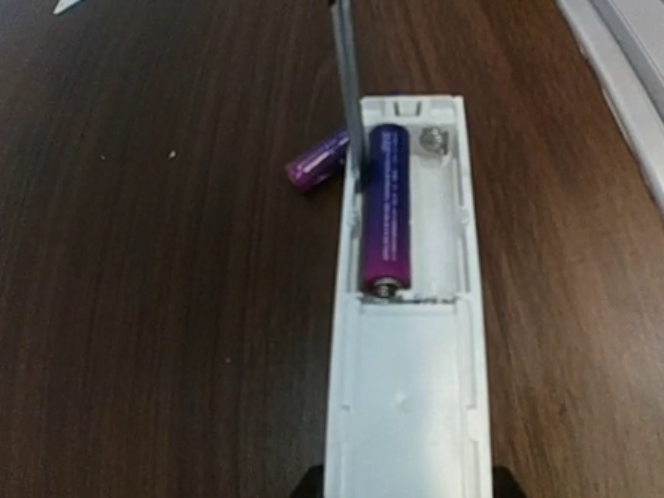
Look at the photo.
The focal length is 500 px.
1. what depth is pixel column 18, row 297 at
around 18.1cm
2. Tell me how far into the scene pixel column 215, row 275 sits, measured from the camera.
around 14.9cm
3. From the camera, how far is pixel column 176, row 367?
around 13.9cm
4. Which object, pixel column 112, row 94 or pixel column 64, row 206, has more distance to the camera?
pixel column 112, row 94
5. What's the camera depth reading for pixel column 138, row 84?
around 22.2cm
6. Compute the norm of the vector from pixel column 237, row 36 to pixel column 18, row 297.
around 14.7cm
